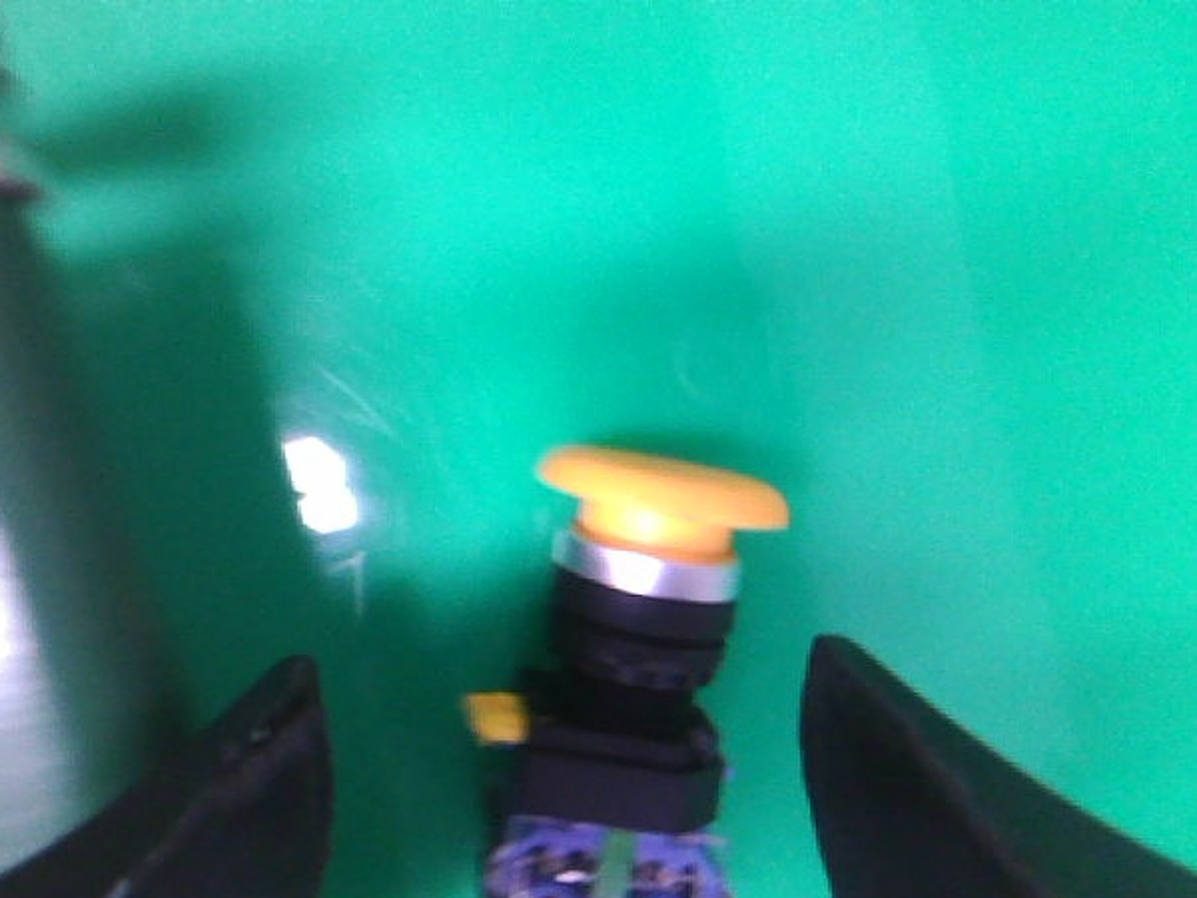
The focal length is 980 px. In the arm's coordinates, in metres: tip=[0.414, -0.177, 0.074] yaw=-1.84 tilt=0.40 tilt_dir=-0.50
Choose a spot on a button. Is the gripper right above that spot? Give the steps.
Button: at (641, 659)
Where the gripper would land: (560, 675)
Offset right in the image ≈ 0.012 m
Offset up in the image ≈ 0.002 m
Image right, in the arm's axes = (cos(yaw), sin(yaw)) = (cos(-1.84), sin(-1.84)) = (-0.266, -0.964)
Image up, in the arm's axes = (-sin(yaw), cos(yaw)) = (0.964, -0.266)
Move = offset right × image right + offset up × image up = 0.012 × (-0.266, -0.964) + 0.002 × (0.964, -0.266) = (-0.001, -0.012) m
Goal = tip + move = (0.414, -0.177) + (-0.001, -0.012) = (0.413, -0.189) m
Length of the move = √((-0.001)² + (-0.012)²) = 0.012 m
Lined up (within 0.02 m)? 0.012 < 0.02, so yes
